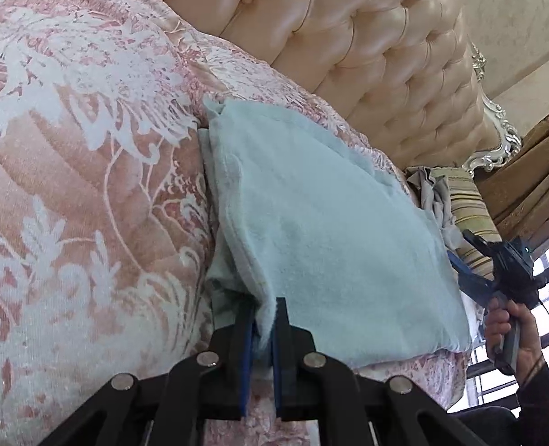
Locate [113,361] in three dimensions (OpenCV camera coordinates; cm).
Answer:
(-5.0, 4.3, 6.8)

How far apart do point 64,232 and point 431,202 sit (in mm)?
730

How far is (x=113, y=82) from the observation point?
120 millimetres

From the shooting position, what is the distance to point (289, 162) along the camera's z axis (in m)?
0.195

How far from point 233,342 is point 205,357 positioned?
0.012 m

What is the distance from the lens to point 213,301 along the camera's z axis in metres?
0.121

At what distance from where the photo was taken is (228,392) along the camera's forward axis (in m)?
0.065

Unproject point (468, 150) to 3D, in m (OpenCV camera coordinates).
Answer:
(0.818, -0.318, 0.944)

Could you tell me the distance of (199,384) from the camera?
0.209 ft

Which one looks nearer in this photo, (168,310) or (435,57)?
(168,310)

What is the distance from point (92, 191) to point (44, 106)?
4.8 cm

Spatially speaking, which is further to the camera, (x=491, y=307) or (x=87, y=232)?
(x=491, y=307)

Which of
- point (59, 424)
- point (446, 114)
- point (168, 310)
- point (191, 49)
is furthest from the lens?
point (446, 114)

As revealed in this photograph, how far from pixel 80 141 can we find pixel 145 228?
0.047 meters

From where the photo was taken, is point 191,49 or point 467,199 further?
point 467,199

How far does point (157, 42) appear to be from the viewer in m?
0.184

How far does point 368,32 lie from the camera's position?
1.590ft

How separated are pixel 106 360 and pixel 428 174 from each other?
78.7 centimetres

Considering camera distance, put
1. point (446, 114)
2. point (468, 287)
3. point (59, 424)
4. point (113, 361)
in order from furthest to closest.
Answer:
1. point (446, 114)
2. point (468, 287)
3. point (113, 361)
4. point (59, 424)

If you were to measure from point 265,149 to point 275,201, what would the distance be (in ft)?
0.148

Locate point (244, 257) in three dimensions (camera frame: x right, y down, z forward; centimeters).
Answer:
(-1.2, 1.5, 11.6)

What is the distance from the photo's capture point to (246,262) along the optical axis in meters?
0.115

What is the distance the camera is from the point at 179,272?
0.368ft
